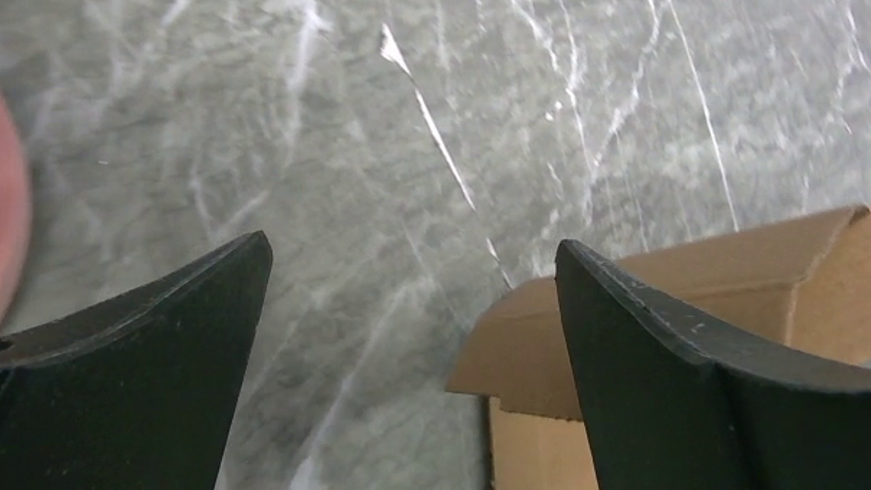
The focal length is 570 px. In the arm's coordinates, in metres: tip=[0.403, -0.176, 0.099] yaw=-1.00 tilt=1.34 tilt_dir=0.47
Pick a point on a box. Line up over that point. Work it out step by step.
Box: at (803, 281)
Spot straight below the gripper: (331, 311)
Error right in the picture ≈ 0.068 m
Error up in the picture ≈ -0.015 m (measured parallel to the ground, though from here the point appears above the landing spot)
Picture right, in the arm's axes = (cos(yaw), sin(yaw)) = (cos(-1.00), sin(-1.00)) = (0.540, -0.841)
Picture up, in the arm's axes = (-sin(yaw), cos(yaw)) = (0.841, 0.540)
Move = error right × picture right + error up × picture up = 0.068 × (0.540, -0.841) + (-0.015) × (0.841, 0.540) = (0.024, -0.065) m
New position = tip + move = (0.403, -0.176) + (0.024, -0.065) = (0.427, -0.241) m
Distance to move = √(0.024² + (-0.065)²) = 0.069 m
Already lined up (within 0.02 m)? 0.069 ≥ 0.02, so no
